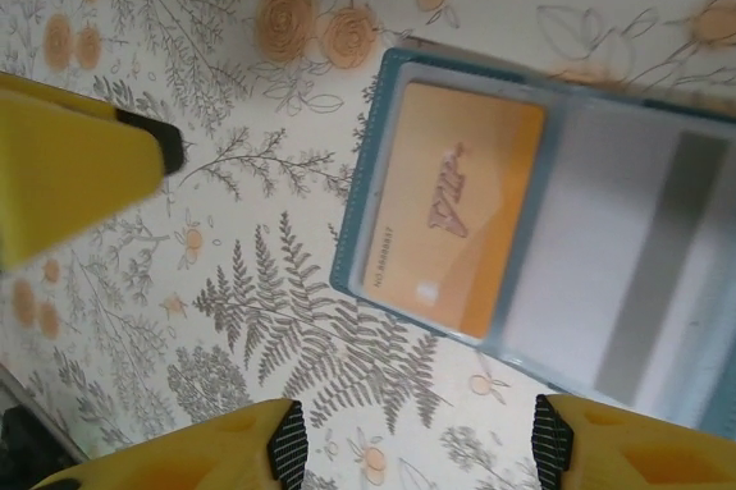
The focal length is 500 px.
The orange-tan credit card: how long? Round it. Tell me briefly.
Measured end to end, the orange-tan credit card is approximately 9 centimetres.
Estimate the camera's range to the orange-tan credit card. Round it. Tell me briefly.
Relative to the camera, the orange-tan credit card sits at a depth of 18 centimetres.
